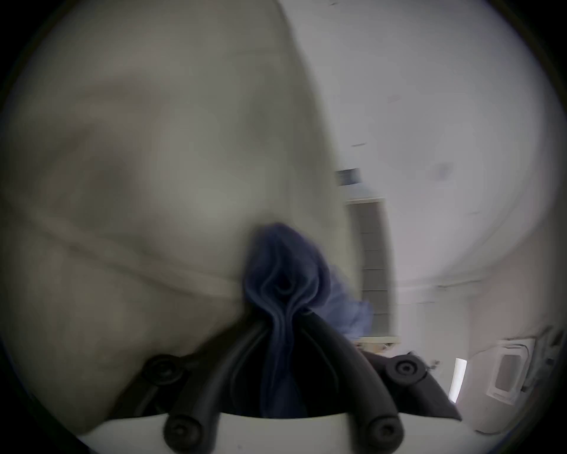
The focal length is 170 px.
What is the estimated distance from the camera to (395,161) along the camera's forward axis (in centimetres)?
102.1

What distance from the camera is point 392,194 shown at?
1.280 m

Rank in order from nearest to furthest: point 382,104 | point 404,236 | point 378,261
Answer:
point 382,104 < point 378,261 < point 404,236

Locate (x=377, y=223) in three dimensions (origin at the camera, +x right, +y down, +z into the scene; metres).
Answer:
(0.828, -0.039, 1.343)

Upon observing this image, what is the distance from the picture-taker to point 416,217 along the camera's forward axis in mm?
1327

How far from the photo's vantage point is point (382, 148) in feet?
3.165

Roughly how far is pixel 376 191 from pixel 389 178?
0.180 metres

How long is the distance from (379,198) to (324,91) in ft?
3.373

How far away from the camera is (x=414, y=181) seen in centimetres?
111.0

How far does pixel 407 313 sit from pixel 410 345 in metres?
0.506

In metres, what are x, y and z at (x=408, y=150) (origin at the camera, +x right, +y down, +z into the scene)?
(0.898, -0.556, 0.911)

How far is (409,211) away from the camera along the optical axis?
1321 millimetres

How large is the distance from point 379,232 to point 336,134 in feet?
2.836

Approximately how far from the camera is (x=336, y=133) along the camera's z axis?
0.950 metres

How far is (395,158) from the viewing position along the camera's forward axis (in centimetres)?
100.3

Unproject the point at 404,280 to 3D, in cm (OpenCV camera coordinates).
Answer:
(164.5, 72.0, 184.4)

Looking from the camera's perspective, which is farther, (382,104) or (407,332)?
(407,332)

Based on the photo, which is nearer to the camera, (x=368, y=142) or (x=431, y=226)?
(x=368, y=142)

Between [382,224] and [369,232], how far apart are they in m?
0.166

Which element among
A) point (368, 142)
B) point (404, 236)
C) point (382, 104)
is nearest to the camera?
point (382, 104)

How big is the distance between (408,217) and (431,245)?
572mm

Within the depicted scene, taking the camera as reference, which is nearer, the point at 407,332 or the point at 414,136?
the point at 414,136

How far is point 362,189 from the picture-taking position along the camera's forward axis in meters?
1.332
